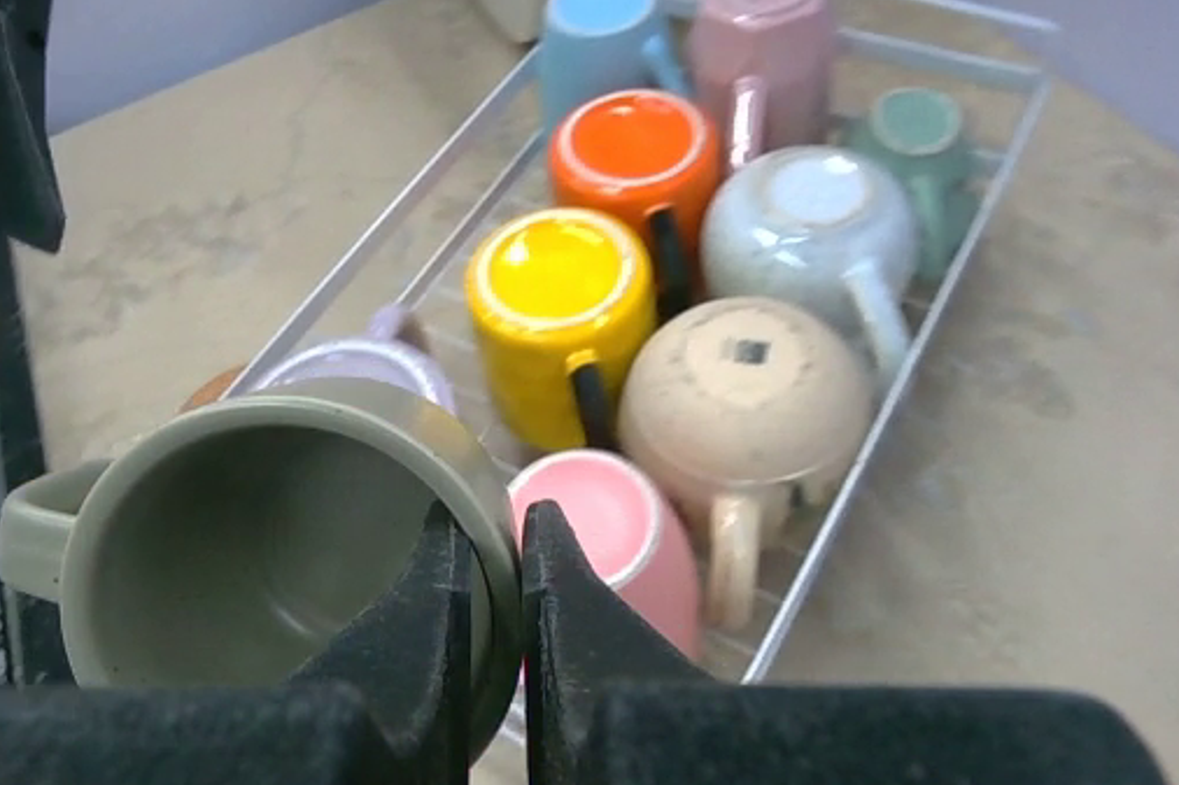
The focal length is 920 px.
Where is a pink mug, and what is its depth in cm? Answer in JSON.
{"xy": [763, 38], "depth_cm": 44.2}
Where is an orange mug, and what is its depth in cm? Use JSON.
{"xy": [634, 154], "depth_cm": 43.8}
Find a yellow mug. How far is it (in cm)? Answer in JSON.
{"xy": [562, 294], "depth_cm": 39.5}
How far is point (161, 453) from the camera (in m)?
0.13
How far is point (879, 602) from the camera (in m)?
0.43
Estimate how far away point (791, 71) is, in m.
0.45
